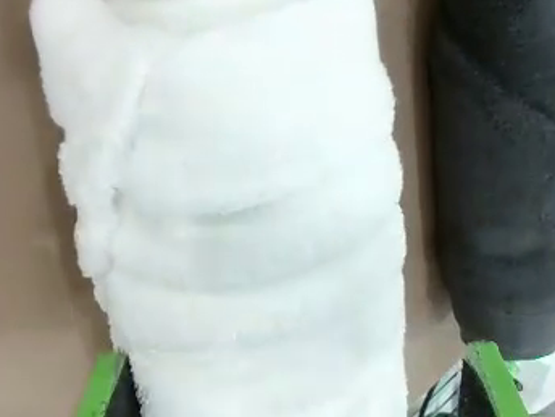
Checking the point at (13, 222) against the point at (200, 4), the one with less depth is the point at (200, 4).
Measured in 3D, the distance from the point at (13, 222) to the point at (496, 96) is 186 mm.
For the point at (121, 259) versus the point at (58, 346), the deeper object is the point at (58, 346).
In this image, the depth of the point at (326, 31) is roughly 113 mm.
